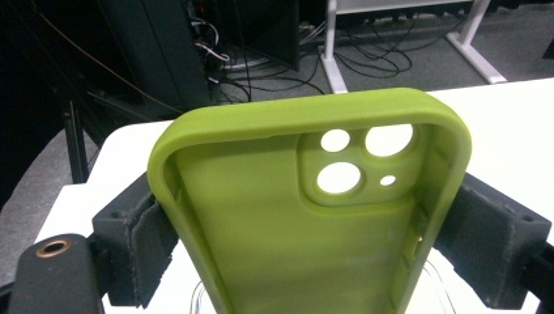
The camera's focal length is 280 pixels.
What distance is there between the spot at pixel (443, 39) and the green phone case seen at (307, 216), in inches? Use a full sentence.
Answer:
The distance from the spot at pixel (443, 39) to the green phone case seen at (307, 216) is 74.9 inches.
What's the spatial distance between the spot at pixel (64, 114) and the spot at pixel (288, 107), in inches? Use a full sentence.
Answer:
The spot at pixel (64, 114) and the spot at pixel (288, 107) are 45.1 inches apart.
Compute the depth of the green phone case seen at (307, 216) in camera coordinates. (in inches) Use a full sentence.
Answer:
The distance from the camera to the green phone case seen at (307, 216) comes out to 3.3 inches.
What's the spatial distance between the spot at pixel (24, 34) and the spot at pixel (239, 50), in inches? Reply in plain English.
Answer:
Straight-line distance, the spot at pixel (24, 34) to the spot at pixel (239, 50): 34.3 inches.
